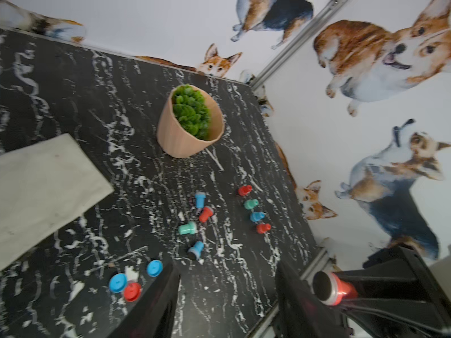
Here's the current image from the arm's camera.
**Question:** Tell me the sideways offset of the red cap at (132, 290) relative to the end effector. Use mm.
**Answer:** left 168

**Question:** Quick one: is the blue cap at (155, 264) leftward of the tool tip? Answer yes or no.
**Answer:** yes

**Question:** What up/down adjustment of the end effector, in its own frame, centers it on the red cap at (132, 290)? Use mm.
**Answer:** down 244

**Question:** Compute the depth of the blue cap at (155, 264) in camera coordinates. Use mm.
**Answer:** 365

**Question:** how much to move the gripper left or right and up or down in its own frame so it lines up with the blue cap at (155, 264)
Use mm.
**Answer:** left 143 / down 237

